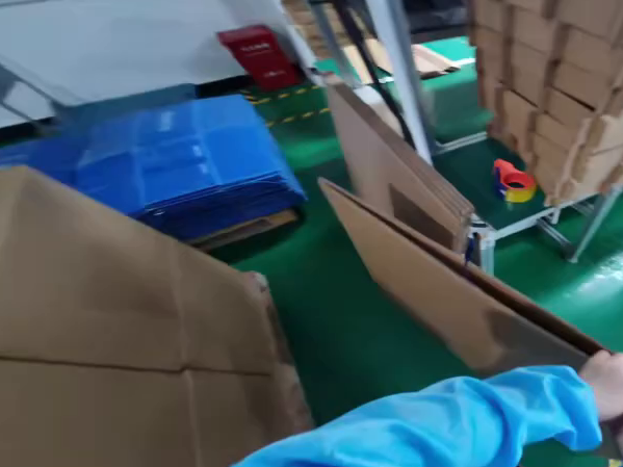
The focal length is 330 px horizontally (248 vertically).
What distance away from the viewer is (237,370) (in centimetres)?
119.2

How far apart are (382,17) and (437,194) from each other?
1.398ft

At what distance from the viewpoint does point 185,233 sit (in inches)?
81.93

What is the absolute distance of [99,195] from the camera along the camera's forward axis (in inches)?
74.21

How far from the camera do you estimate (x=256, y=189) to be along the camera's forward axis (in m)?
1.814

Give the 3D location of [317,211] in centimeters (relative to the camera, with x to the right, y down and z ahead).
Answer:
(3.1, -16.1, 206.9)

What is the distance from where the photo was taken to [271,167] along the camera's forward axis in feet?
5.574

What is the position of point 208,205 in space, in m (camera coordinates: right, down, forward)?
(-0.414, -0.174, 1.892)

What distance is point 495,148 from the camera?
2.952ft

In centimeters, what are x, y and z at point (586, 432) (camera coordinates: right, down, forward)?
(27.0, 29.0, 28.2)

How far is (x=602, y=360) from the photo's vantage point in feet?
1.113

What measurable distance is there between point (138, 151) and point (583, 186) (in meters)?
2.006

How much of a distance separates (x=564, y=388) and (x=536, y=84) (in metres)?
0.602

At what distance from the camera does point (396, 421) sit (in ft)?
0.902

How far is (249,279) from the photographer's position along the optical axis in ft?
5.901
